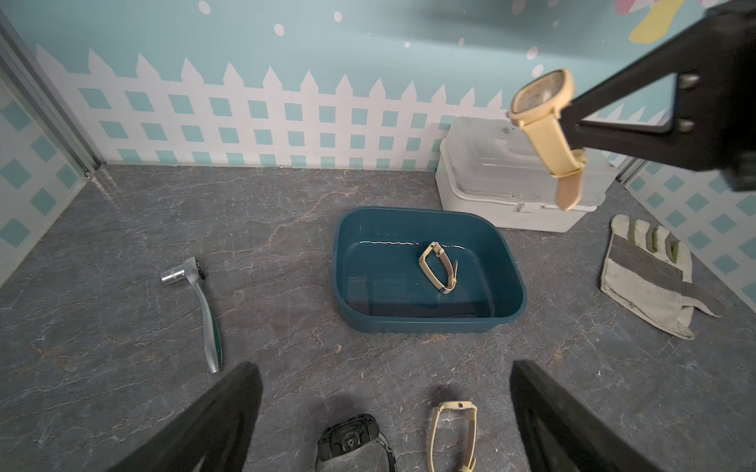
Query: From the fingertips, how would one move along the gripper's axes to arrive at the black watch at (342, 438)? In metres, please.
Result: left by 0.034 m, down by 0.168 m, forward by 0.065 m
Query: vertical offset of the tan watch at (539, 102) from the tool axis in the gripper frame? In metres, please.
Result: up by 0.080 m
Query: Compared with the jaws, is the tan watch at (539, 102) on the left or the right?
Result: right
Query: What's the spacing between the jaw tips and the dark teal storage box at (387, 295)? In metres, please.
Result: approximately 0.279 m
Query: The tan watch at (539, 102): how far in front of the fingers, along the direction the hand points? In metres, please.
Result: approximately 0.105 m
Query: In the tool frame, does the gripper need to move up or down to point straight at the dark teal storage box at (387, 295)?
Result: down
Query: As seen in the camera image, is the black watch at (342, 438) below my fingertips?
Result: yes
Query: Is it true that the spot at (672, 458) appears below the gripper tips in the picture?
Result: yes
